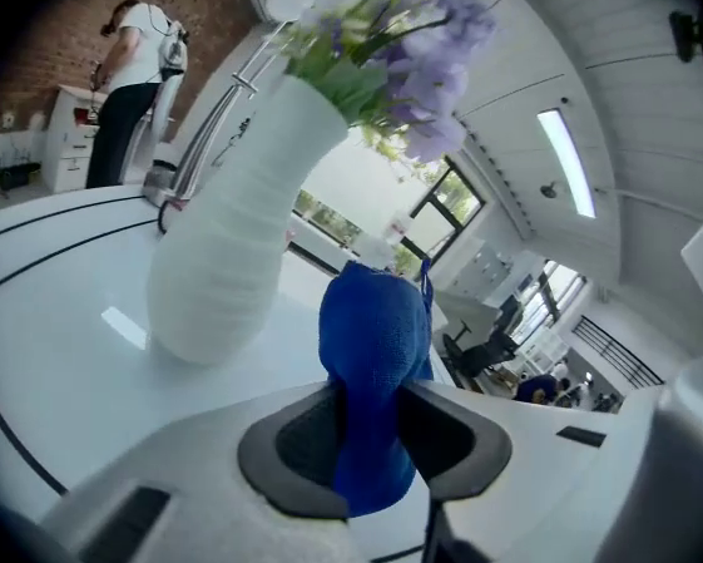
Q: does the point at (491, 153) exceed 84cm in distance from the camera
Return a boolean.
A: true
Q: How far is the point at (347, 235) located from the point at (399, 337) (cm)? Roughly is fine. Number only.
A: 299
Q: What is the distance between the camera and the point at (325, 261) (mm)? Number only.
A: 2810
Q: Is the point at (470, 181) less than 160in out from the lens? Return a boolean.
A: true
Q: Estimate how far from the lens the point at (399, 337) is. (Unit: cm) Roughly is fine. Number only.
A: 9
